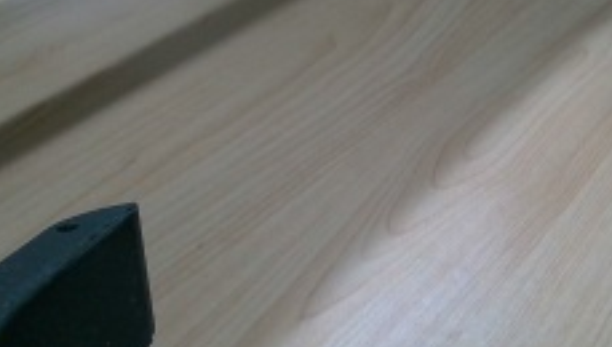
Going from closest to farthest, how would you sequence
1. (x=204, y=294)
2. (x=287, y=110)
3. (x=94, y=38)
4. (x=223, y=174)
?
(x=204, y=294), (x=223, y=174), (x=287, y=110), (x=94, y=38)

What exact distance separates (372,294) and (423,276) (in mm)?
19

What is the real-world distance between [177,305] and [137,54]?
207 millimetres

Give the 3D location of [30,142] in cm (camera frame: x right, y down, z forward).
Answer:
(-13.6, -1.5, 30.6)

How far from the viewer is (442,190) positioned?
223mm

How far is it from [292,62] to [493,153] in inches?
5.27

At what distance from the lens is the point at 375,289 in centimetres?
19.2

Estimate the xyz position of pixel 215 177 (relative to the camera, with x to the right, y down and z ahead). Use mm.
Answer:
(-38, 2, 256)

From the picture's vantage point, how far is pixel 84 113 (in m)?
0.321

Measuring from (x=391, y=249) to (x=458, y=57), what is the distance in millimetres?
136

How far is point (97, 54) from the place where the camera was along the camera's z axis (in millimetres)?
375

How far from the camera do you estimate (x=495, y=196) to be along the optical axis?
0.706ft

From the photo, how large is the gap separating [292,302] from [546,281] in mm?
84

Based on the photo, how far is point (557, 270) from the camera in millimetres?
183

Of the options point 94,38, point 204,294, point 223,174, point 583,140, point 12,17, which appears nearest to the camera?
point 204,294

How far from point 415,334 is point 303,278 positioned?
1.79 inches

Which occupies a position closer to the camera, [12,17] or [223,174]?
[223,174]

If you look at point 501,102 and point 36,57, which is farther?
point 36,57

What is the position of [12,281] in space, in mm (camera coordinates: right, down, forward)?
(-34, 13, 71)

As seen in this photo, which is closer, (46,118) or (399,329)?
(399,329)

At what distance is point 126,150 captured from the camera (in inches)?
11.21

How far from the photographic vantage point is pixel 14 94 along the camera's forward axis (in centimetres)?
35.1

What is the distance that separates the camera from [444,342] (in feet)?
0.563
